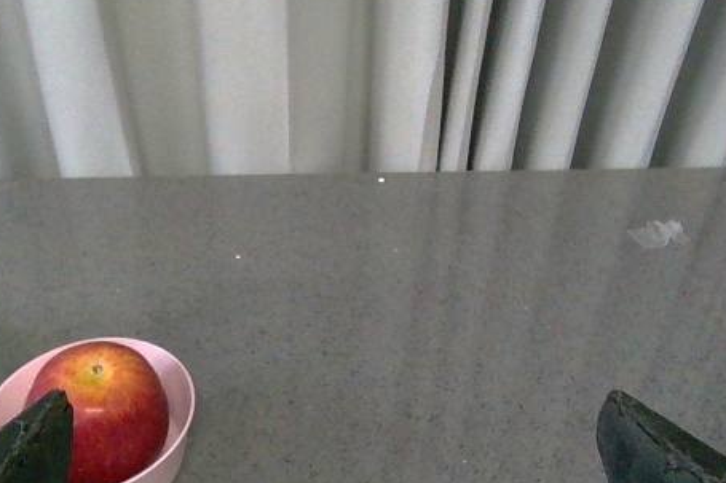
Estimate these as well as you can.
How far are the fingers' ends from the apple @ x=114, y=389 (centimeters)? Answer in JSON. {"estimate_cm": 25.7}
